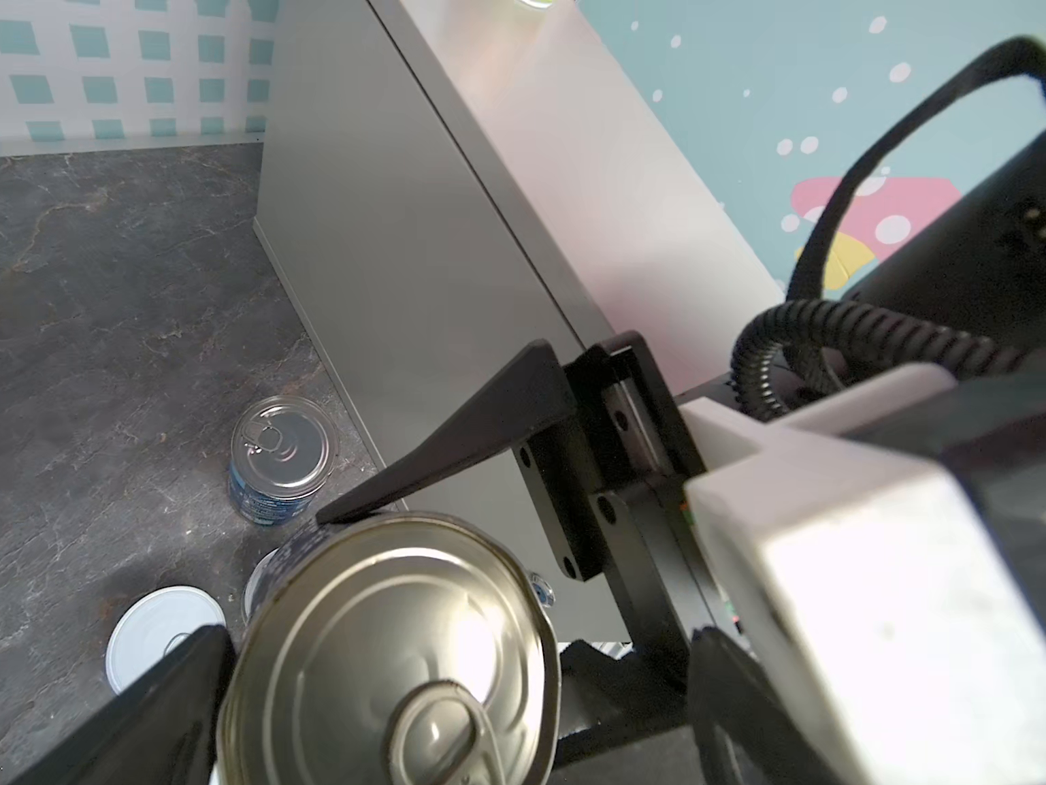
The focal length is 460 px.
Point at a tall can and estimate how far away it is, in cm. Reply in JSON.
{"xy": [391, 702], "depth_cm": 9.7}
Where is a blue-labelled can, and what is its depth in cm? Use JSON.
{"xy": [282, 438], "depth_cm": 38.3}
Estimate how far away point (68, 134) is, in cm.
53.2
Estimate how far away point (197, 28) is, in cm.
51.9
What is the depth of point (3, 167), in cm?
47.3
